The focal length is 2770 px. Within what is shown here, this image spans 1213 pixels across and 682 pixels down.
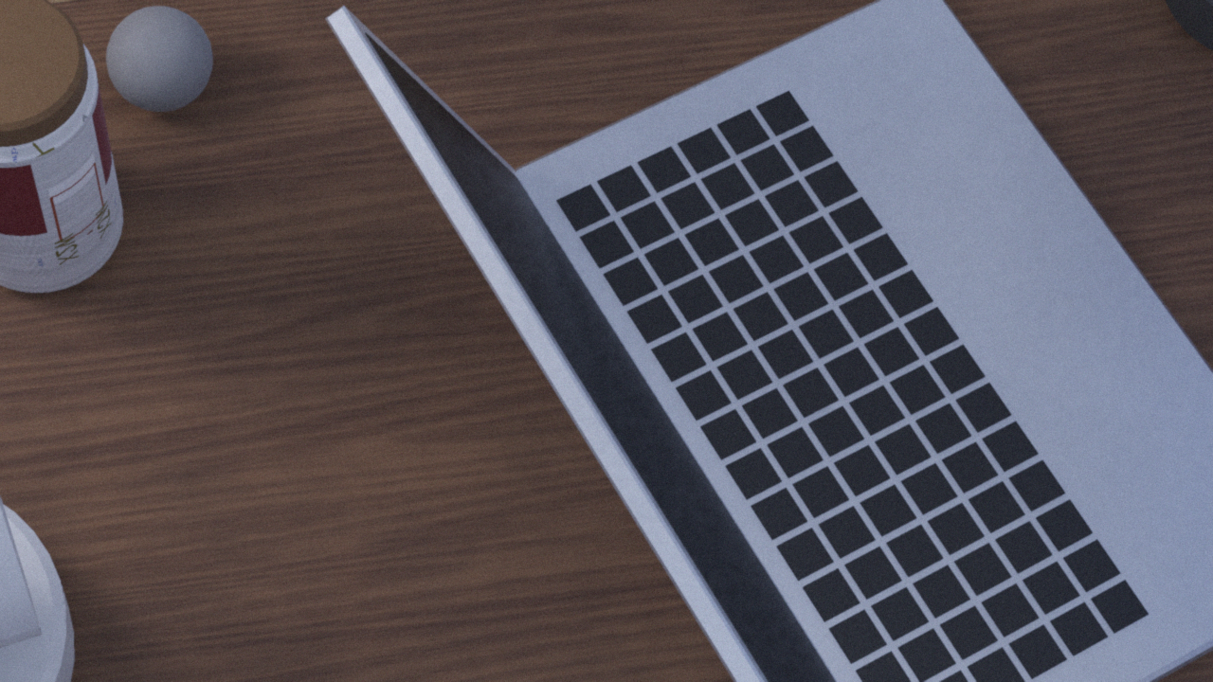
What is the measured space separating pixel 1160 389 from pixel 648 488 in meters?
0.297

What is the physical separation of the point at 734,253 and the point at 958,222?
0.094 m

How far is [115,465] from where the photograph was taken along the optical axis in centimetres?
106.8

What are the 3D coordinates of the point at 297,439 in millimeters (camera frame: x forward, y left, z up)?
(1078, 121, -38)

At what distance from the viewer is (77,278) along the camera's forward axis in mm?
1091

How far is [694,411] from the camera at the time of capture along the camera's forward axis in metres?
1.080

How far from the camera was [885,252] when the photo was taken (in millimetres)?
1117

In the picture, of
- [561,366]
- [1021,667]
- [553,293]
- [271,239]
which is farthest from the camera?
[271,239]

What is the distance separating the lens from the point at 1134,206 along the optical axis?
1.149m

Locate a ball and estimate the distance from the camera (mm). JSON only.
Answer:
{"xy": [159, 59], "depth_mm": 1104}

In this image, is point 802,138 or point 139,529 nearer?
point 139,529

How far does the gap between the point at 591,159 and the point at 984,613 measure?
24.5cm

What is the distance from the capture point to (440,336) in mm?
1102

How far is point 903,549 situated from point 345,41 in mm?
296

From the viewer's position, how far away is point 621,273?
1.105 meters

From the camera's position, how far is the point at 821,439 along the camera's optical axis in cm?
107.8

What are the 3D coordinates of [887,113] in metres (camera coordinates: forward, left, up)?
(1.147, -0.117, 0.095)

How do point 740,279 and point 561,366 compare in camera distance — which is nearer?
point 561,366
